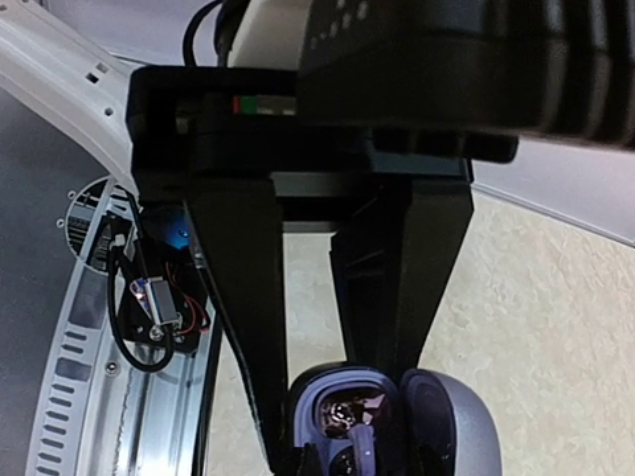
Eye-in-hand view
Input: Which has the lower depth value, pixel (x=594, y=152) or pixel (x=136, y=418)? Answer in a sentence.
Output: Of pixel (x=594, y=152) and pixel (x=136, y=418), the camera is closer to pixel (x=136, y=418).
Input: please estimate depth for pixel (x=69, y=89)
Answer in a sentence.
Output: Pixel (x=69, y=89) sits 240 mm from the camera.
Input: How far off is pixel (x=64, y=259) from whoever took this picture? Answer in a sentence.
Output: Relative to the camera, pixel (x=64, y=259) sits at a depth of 346 mm.
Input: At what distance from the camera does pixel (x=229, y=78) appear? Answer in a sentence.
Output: The distance between the camera and pixel (x=229, y=78) comes out to 99 mm.
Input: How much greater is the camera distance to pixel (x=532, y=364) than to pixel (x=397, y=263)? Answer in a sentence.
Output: Relative to the camera, pixel (x=532, y=364) is deeper than pixel (x=397, y=263) by 342 mm.
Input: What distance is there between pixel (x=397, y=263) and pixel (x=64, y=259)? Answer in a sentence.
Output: The real-world distance between pixel (x=397, y=263) and pixel (x=64, y=259) is approximately 334 mm.
